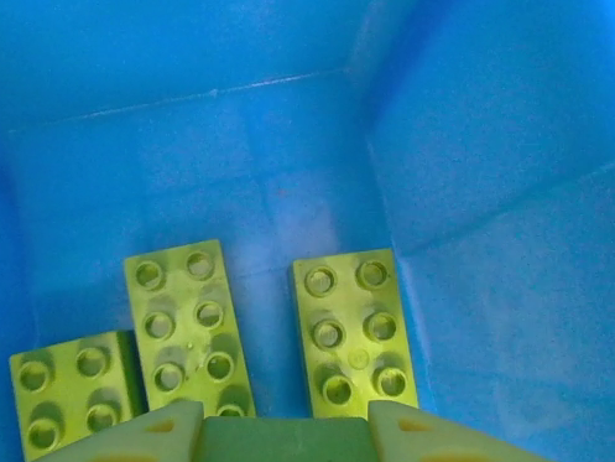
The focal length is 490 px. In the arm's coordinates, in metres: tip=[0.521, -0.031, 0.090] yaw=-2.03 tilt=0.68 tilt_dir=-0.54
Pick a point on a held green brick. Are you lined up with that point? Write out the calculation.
Held green brick: at (279, 450)
Spot straight below the gripper: (287, 427)
Error right in the image ≈ -0.002 m
Error up in the image ≈ 0.000 m
Image right, in the arm's axes = (cos(yaw), sin(yaw)) = (cos(-2.03), sin(-2.03)) = (-0.443, -0.896)
Image up, in the arm's axes = (-sin(yaw), cos(yaw)) = (0.896, -0.443)
Move = error right · image right + error up · image up = -0.002 · (-0.443, -0.896) + 0.000 · (0.896, -0.443) = (0.001, 0.002) m
New position = tip + move = (0.521, -0.031) + (0.001, 0.002) = (0.522, -0.029) m
Length of the move = √(0.001² + 0.002²) = 0.002 m
Lined up (within 0.02 m)? 0.002 < 0.02, so yes
